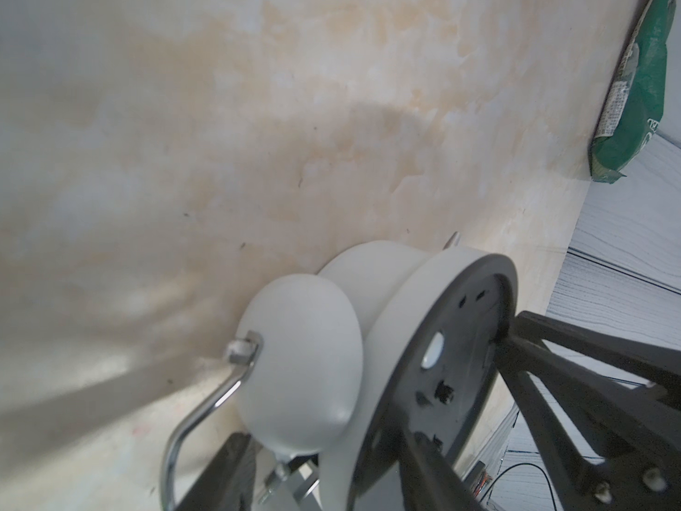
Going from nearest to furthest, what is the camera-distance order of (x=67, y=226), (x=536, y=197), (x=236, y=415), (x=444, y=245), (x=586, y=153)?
(x=67, y=226) → (x=236, y=415) → (x=444, y=245) → (x=536, y=197) → (x=586, y=153)

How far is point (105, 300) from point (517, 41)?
9.22 inches

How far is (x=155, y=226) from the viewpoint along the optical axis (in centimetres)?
7.5

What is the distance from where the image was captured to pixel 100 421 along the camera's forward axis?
0.254 ft

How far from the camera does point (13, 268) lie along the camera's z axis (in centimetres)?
5.7

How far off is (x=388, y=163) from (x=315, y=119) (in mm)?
45

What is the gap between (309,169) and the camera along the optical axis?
4.16 inches

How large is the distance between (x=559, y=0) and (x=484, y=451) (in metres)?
0.564

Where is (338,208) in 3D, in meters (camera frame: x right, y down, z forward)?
(-0.001, -0.017, 0.122)

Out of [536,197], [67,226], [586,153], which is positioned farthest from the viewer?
[586,153]

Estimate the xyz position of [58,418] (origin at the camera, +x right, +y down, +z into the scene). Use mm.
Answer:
(-69, 37, 70)

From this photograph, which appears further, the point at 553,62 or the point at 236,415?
the point at 553,62

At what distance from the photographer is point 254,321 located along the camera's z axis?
9.5 cm

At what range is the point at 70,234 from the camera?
0.062 m

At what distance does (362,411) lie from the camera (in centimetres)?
9.0

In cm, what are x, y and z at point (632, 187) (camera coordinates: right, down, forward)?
(42.9, -9.5, 50.1)

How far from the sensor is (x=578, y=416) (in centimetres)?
12.4

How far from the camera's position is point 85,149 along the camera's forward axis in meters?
0.061

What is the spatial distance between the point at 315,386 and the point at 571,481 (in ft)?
0.391

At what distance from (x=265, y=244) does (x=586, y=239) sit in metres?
0.608

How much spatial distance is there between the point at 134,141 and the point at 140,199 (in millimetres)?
12

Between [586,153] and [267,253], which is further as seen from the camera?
[586,153]

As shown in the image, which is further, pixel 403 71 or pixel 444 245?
pixel 444 245
